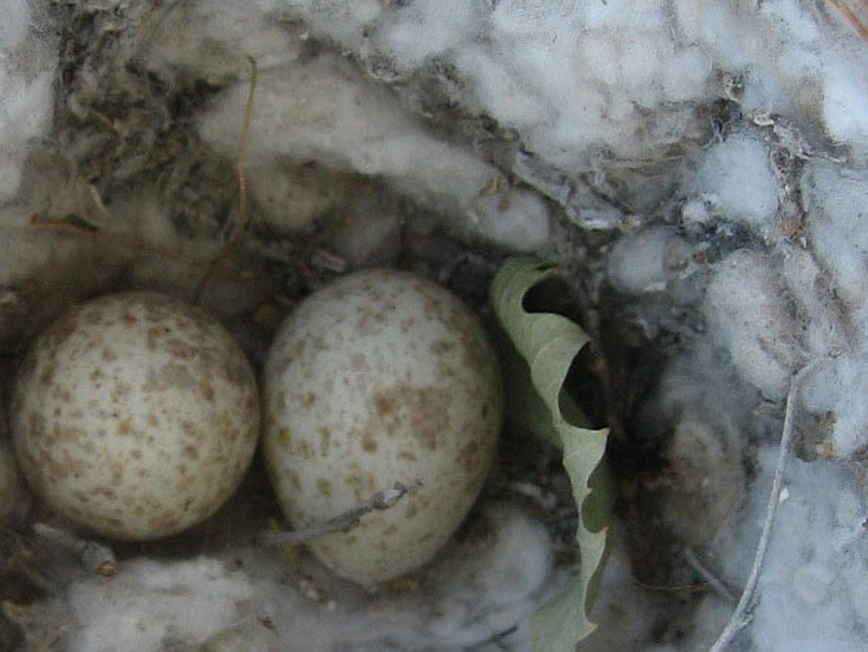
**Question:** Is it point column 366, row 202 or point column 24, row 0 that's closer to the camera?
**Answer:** Point column 24, row 0

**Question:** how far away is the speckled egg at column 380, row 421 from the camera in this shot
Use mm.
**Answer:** Roughly 159 mm

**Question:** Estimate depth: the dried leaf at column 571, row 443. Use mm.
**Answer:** Roughly 150 mm

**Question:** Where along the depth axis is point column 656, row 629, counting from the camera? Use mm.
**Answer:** Roughly 165 mm

